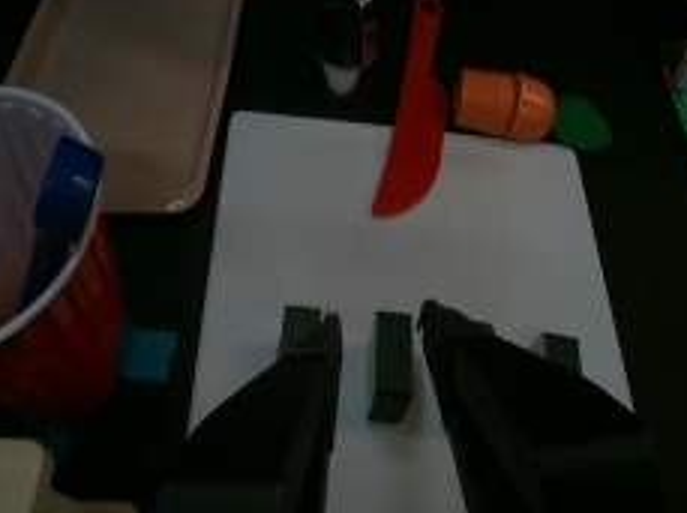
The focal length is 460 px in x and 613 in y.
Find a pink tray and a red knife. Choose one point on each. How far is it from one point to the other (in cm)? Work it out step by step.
Pink tray: pixel (139, 49), depth ≈ 34.2 cm
Red knife: pixel (409, 133), depth ≈ 33.7 cm
Gap across the image ≈ 20.6 cm
Depth gap = 34.2 - 33.7 = 0.5 cm
Distance = √(gap across the image² + depth gap²) = √(20.6² + 0.5²) = 20.6 cm
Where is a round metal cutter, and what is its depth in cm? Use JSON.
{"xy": [349, 10], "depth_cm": 31.0}
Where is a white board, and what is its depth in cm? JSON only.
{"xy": [499, 244], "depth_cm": 31.2}
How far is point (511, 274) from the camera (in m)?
0.304
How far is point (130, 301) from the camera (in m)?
0.269
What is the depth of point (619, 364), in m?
0.289
